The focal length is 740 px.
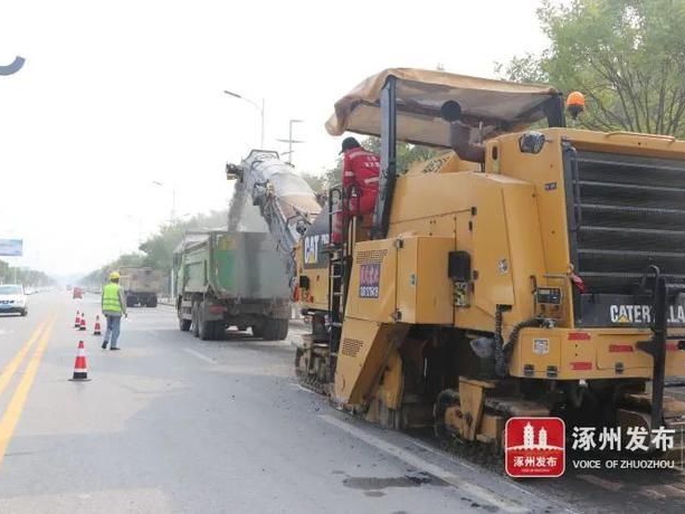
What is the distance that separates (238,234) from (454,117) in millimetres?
12285

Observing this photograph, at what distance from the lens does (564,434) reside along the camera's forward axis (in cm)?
626

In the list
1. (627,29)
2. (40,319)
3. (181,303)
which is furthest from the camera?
(40,319)

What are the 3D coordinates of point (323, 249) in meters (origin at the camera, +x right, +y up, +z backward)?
(-0.24, 0.09, -9.52)

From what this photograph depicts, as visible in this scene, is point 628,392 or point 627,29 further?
point 627,29

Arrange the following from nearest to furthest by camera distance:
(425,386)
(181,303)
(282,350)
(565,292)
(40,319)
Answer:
1. (565,292)
2. (425,386)
3. (282,350)
4. (181,303)
5. (40,319)

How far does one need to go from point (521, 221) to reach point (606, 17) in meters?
9.19

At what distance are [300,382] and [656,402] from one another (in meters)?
6.51

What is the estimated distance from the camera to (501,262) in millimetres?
5861

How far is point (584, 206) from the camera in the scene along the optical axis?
5773 mm

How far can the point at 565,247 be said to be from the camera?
5660mm

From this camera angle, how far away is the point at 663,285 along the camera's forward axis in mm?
5569

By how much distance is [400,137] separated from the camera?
929cm

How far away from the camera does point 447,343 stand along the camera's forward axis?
24.2ft

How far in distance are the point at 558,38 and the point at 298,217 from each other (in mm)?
5828

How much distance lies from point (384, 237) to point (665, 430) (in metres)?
3.23

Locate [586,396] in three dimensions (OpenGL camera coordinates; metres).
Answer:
(2.18, -1.25, -6.66)

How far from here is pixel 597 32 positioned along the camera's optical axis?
13.4m

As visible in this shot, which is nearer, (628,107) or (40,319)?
(628,107)

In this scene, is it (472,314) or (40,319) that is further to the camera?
(40,319)

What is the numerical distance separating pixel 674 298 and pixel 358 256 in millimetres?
3209

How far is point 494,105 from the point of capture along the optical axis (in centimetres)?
822

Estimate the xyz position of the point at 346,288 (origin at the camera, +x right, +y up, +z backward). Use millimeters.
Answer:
(51, -364, -8508)
